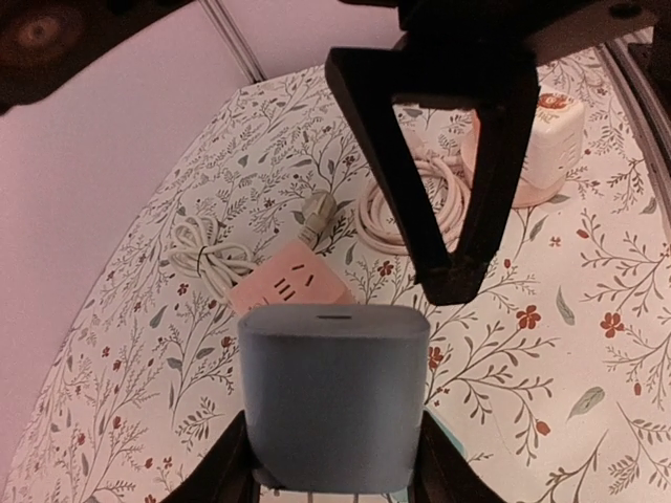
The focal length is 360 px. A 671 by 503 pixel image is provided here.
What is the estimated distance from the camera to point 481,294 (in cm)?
24.7

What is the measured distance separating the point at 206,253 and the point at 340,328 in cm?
36.9

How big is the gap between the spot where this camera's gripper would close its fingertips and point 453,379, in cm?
15.4

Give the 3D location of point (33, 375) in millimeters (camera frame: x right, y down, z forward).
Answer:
(-453, 196, 384)

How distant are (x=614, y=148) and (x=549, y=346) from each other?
0.718 feet

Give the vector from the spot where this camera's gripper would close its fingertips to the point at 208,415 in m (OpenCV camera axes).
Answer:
(-0.108, 0.094, 0.180)

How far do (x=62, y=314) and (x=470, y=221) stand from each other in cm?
58.0

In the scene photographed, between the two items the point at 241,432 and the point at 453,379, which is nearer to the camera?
the point at 241,432

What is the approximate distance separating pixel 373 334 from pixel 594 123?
38.3cm

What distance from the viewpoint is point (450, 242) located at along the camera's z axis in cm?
28.5

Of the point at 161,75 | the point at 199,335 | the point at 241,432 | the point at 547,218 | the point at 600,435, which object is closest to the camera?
the point at 241,432

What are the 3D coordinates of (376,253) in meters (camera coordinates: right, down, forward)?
(0.039, 0.006, 0.309)

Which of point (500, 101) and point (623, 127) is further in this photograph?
point (623, 127)

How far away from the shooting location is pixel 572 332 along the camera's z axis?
20.0 cm

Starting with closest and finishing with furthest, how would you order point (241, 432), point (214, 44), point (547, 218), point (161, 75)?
point (241, 432) → point (547, 218) → point (161, 75) → point (214, 44)

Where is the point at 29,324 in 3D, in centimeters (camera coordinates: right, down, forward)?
(-44.6, 11.5, 38.8)

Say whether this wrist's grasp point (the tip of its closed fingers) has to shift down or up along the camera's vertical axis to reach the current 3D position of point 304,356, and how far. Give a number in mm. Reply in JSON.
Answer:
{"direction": "up", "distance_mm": 31}

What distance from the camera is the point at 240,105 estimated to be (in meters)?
0.664

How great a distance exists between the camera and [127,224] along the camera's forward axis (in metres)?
0.541

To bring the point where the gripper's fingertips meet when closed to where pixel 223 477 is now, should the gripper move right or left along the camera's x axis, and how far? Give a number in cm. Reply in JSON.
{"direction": "left", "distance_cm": 2.3}

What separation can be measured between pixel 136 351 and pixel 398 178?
384mm

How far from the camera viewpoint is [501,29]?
80 mm

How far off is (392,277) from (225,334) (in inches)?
6.42

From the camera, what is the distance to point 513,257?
0.254 metres

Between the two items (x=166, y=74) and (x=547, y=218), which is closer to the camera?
(x=547, y=218)

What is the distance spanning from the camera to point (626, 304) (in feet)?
0.627

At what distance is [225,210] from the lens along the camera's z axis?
1.466 ft
